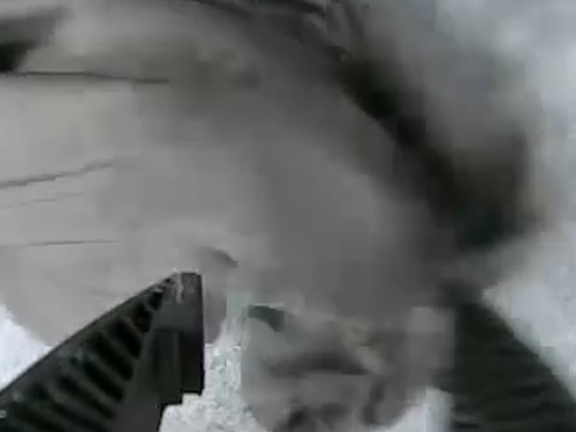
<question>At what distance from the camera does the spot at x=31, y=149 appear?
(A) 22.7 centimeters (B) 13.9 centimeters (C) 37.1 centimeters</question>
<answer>(A)</answer>
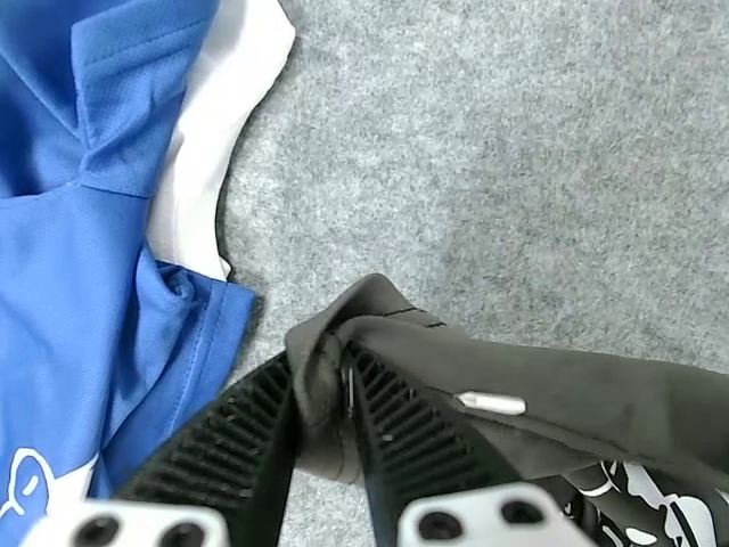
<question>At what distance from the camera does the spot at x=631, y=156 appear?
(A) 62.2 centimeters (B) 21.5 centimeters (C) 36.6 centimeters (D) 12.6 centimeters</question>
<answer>(B)</answer>
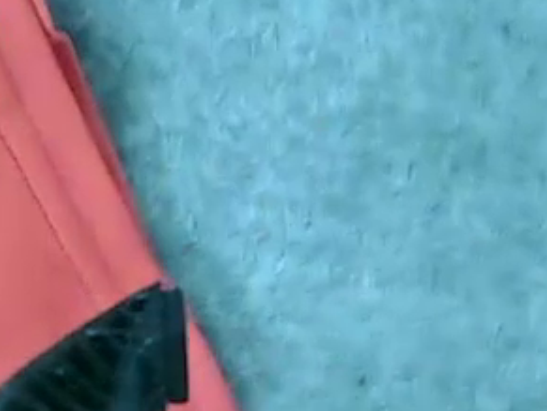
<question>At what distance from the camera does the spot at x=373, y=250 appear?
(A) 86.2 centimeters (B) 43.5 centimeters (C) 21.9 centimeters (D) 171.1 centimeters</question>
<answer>(C)</answer>
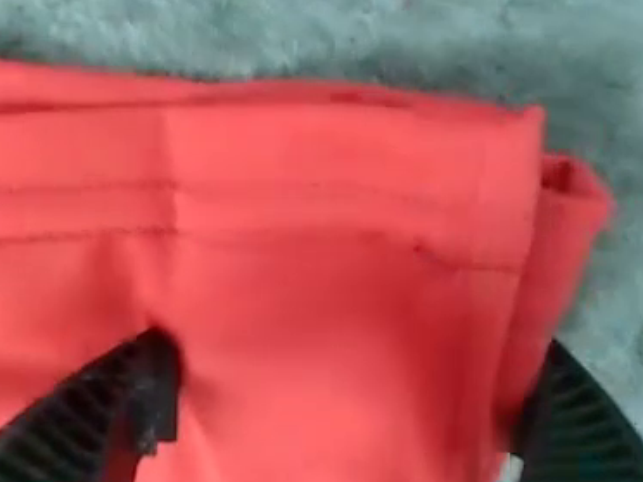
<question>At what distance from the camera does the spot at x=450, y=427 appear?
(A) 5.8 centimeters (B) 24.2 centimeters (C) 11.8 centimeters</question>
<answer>(C)</answer>
